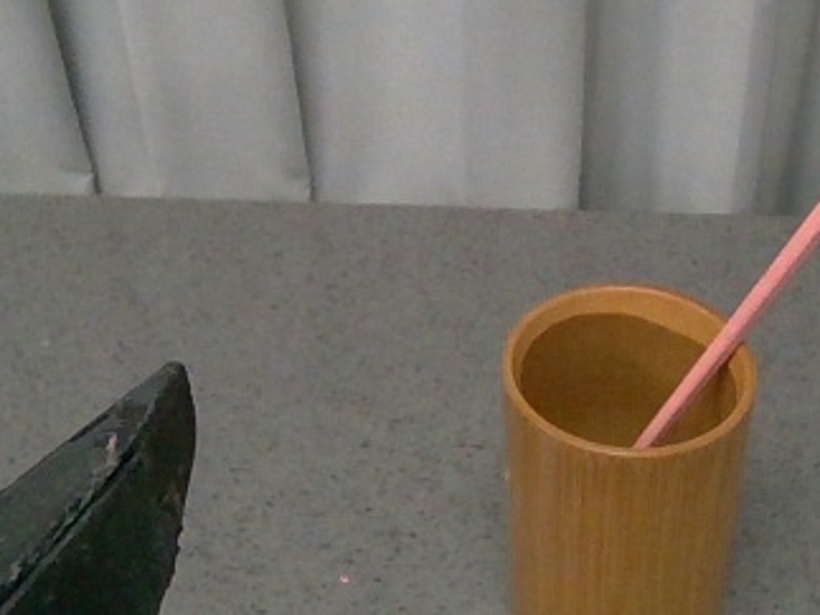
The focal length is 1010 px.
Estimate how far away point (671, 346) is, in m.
0.364
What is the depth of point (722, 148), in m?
0.626
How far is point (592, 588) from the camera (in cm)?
33.0
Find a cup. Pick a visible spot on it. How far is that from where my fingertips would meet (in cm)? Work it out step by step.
Where the fingertips would meet: pixel (585, 392), depth ≈ 10.0 cm
Cup: pixel (620, 532), depth ≈ 31.3 cm
Forward = object depth - fingertip depth = 31.3 - 10.0 = 21.3 cm
Right of the fingertips ≈ 2.8 cm
Down from the fingertips ≈ 9.1 cm
Total distance = √(forward² + right² + down²) = √(21.3² + 2.8² + 9.1²) = 23.3 cm
